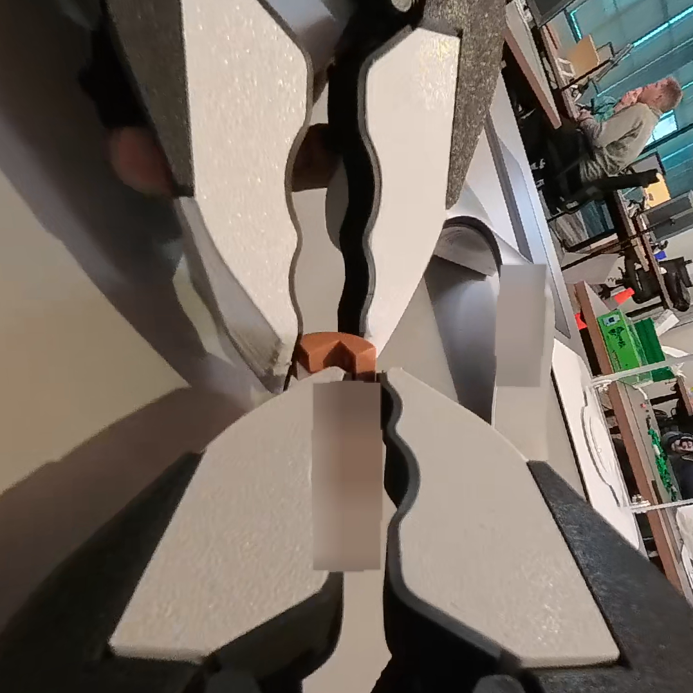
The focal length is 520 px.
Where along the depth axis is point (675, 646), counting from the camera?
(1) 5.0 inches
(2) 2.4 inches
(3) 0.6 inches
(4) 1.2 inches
(2)
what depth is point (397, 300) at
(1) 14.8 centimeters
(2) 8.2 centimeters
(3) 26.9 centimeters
(1)
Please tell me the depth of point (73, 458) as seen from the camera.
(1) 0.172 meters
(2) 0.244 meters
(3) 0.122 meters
(3)
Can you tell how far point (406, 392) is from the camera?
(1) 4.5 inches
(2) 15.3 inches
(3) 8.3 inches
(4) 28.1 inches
(1)
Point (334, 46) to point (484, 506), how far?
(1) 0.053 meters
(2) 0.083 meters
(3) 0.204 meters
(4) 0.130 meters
(4)
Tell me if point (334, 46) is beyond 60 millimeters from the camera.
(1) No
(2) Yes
(2)
